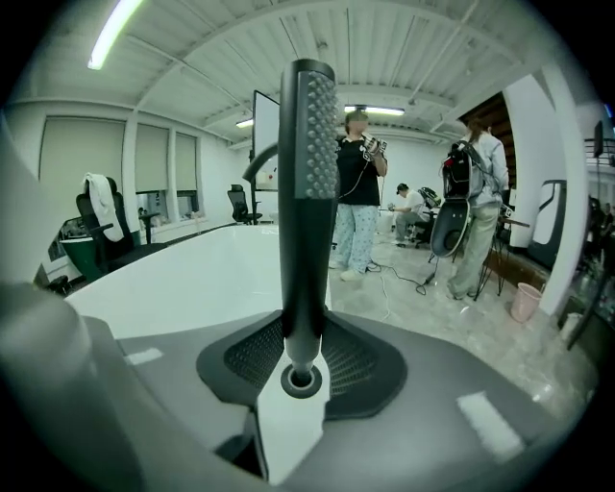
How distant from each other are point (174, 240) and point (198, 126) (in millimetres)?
2669

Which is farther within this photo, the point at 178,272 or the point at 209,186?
the point at 209,186

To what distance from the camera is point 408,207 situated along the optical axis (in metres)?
2.071

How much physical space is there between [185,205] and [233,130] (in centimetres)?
234.2

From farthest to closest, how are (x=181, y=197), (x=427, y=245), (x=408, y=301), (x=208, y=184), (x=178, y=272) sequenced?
(x=208, y=184)
(x=181, y=197)
(x=427, y=245)
(x=408, y=301)
(x=178, y=272)

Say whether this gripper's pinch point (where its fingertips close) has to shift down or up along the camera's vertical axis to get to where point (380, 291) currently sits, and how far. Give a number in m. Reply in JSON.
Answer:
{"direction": "down", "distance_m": 0.375}

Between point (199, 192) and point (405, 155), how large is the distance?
5354 mm

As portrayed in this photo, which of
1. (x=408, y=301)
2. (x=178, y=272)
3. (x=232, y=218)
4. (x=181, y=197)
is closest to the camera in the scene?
(x=178, y=272)

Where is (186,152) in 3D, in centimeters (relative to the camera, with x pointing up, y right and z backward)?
(211.7, -284.9, -255.4)

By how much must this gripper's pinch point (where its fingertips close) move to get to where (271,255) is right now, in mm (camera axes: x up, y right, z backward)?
(-40, -220, -823)

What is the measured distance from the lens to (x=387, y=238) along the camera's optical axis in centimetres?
262.7

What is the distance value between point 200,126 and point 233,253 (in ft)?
12.049

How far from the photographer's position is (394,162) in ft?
10.220

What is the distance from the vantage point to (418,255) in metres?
1.806

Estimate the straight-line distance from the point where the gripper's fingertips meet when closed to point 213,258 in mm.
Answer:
911

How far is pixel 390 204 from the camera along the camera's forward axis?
2.308 m

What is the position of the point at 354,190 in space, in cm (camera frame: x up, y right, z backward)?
(41.9, 39.9, -114.5)

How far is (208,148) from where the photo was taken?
9.769 feet

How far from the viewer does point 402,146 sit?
9.642 ft

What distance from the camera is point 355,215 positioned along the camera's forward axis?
4.069 ft

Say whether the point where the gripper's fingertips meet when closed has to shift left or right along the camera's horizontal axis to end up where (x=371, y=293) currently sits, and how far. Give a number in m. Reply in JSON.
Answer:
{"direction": "right", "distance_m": 0.539}

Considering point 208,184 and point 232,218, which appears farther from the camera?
point 232,218

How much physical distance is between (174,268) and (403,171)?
4467 millimetres

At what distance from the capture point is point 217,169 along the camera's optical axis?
3405 millimetres

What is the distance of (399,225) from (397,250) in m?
0.461

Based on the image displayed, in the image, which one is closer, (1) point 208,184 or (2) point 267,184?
(2) point 267,184

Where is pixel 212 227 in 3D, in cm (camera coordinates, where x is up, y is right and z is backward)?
(36.5, -250.6, -349.8)
